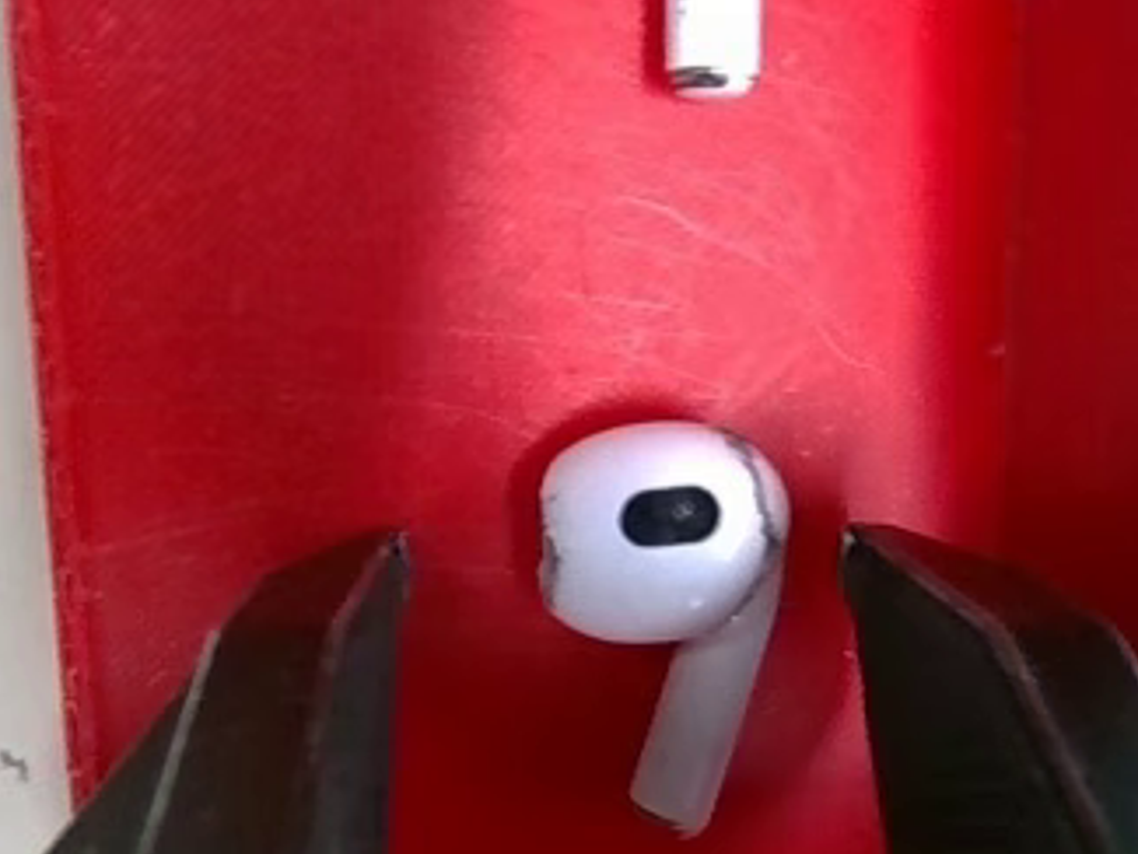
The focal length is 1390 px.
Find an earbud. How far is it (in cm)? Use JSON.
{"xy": [663, 512], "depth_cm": 9.8}
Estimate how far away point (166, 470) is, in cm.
10.0
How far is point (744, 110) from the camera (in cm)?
10.1
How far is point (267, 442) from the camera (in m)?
0.101
